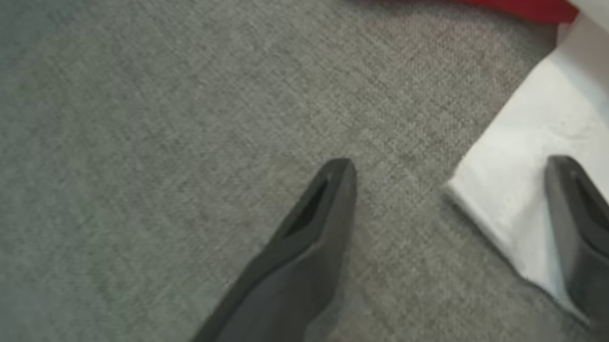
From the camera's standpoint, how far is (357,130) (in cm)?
12.5

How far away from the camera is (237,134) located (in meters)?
0.134

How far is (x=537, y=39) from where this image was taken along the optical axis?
0.382 ft

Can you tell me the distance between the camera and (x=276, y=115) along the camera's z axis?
0.133 metres

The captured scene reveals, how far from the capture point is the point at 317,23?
140 mm

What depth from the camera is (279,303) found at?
8.0cm

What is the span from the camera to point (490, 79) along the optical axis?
0.116 m

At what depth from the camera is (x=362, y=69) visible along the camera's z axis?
5.14 inches
